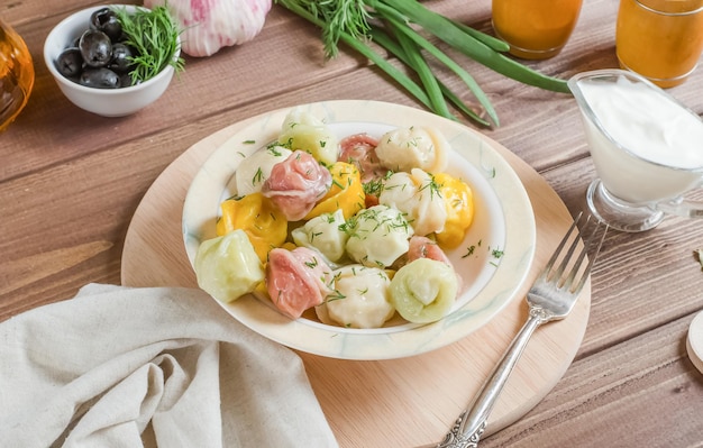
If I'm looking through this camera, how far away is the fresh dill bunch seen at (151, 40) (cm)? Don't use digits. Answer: ninety centimetres
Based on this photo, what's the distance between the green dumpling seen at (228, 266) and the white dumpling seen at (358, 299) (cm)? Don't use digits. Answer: eight centimetres
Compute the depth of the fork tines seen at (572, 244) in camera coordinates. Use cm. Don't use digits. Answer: eighty-two centimetres
